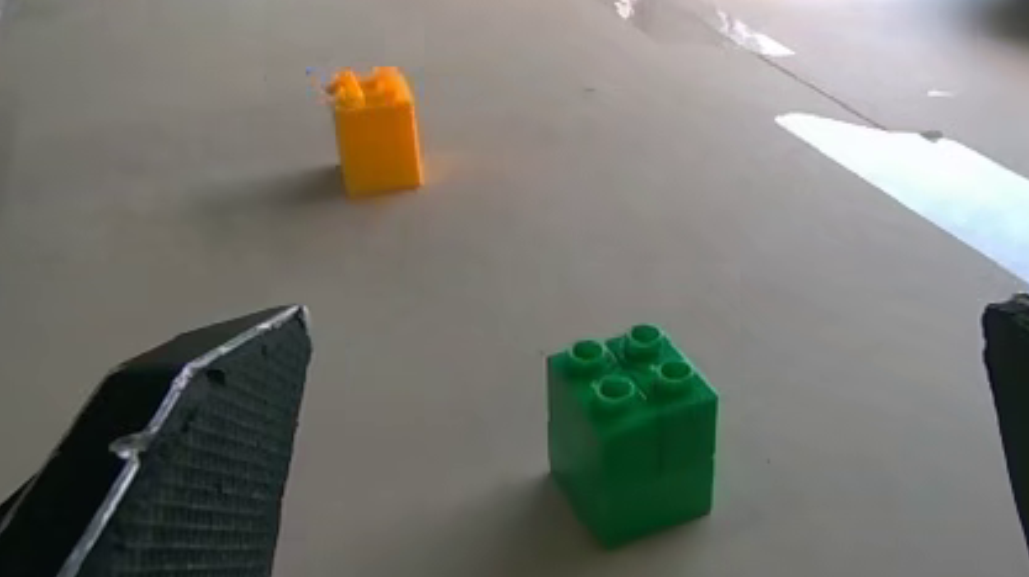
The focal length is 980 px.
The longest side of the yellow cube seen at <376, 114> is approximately 45 mm.
